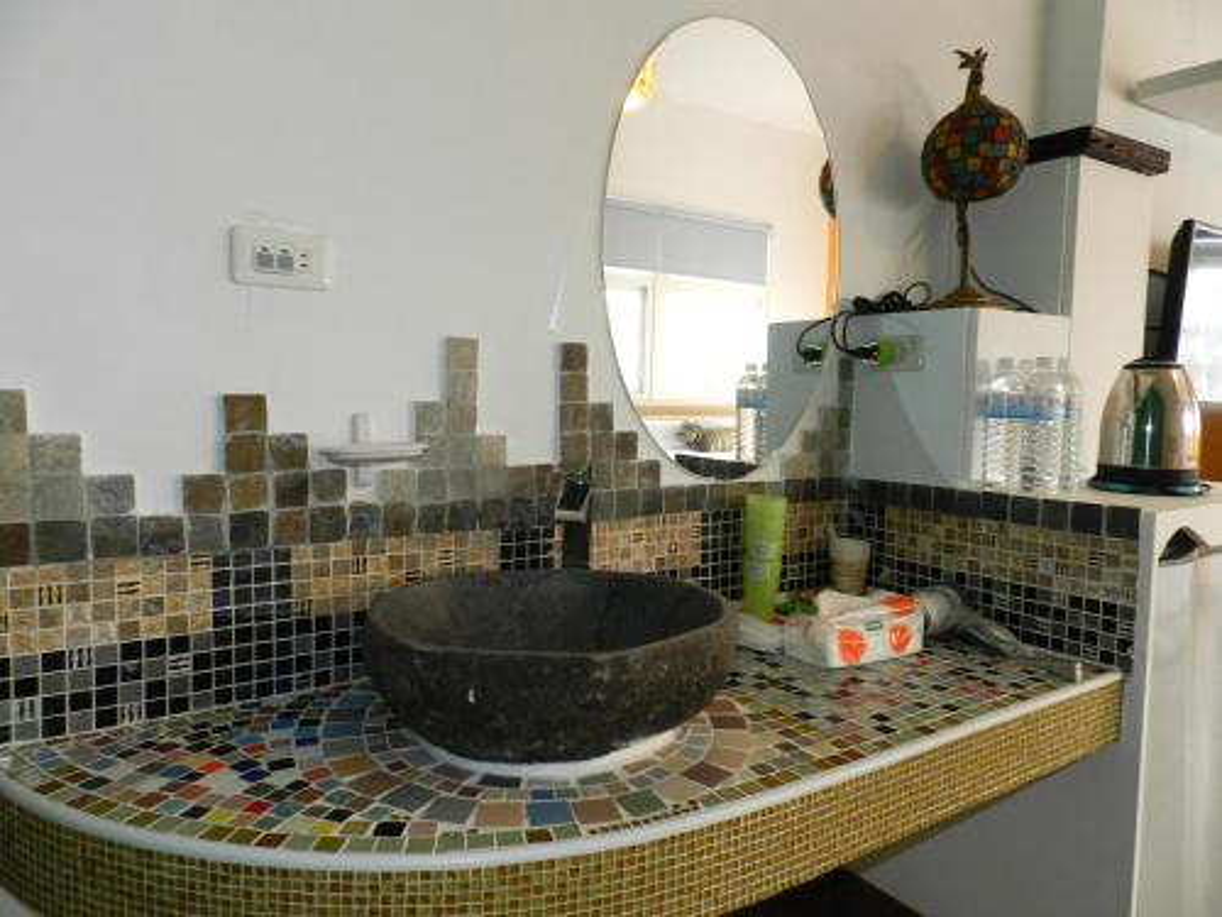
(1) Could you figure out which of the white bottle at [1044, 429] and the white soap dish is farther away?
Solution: the white bottle
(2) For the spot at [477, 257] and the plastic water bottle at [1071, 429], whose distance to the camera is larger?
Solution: the plastic water bottle at [1071, 429]
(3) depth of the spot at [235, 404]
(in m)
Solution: about 1.25 m
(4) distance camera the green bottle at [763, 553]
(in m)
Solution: about 1.58 m
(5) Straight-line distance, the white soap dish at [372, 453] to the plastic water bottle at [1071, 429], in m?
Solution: about 1.08 m
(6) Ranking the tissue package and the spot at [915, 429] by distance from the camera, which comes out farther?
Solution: the spot at [915, 429]
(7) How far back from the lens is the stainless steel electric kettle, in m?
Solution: about 1.60 m
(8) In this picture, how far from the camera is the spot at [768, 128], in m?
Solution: about 1.67 m
